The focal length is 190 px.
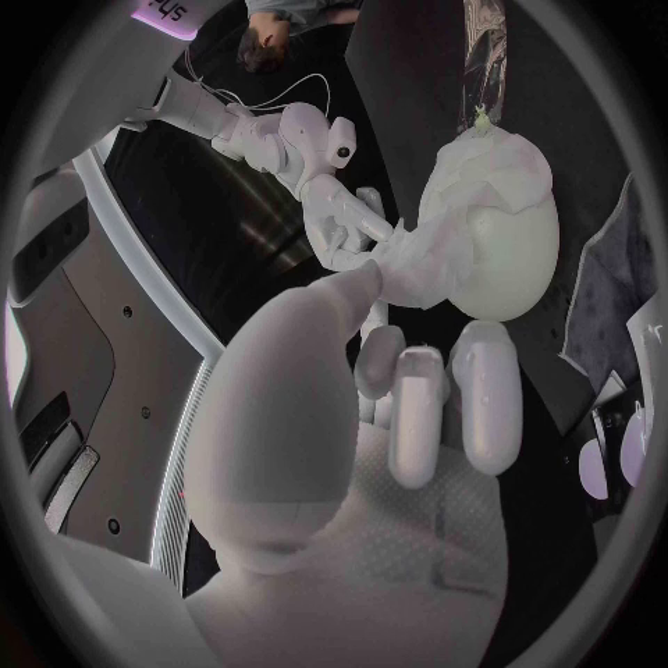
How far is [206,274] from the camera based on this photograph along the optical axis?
3.580ft

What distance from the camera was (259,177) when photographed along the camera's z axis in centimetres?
82.4

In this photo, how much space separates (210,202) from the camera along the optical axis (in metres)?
0.843

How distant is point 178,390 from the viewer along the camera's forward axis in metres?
0.976

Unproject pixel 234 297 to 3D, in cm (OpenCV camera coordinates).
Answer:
(-73.6, -22.1, 122.4)

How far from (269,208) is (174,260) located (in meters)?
0.763

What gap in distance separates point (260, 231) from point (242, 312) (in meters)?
0.527

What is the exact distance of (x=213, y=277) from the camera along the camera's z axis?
1.114 metres

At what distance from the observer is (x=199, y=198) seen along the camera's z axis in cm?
81.2

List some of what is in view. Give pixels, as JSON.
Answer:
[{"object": "mask", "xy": [452, 208]}, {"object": "balloon", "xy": [511, 272]}]

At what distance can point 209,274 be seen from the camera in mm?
1097

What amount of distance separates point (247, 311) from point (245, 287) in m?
0.165

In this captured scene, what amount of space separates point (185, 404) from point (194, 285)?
0.667 metres

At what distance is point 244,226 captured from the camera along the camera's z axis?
966mm

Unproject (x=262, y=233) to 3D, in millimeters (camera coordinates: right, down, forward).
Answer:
(-448, -487, 1011)
